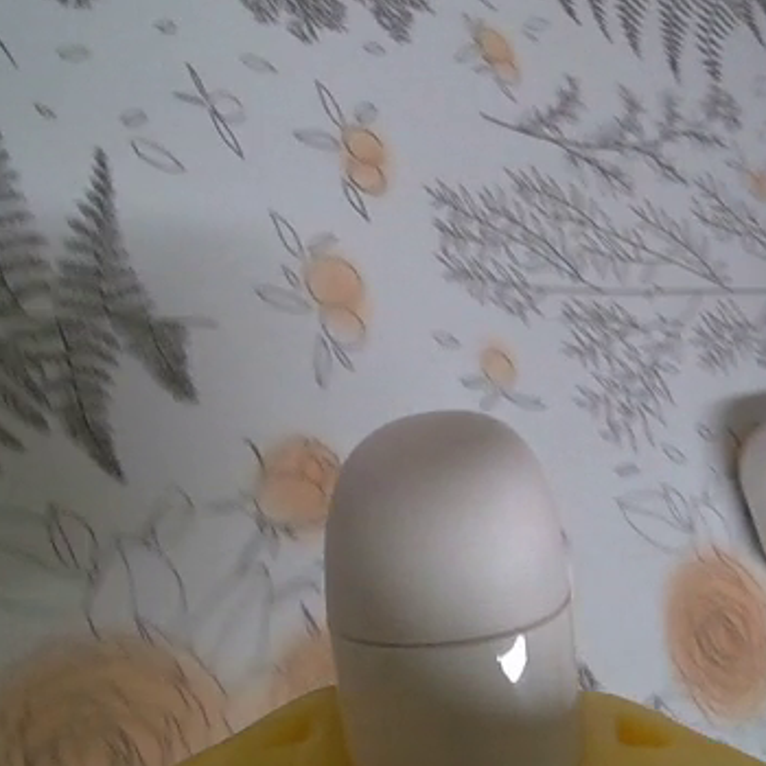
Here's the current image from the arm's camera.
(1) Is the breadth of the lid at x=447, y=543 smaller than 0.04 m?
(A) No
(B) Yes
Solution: B
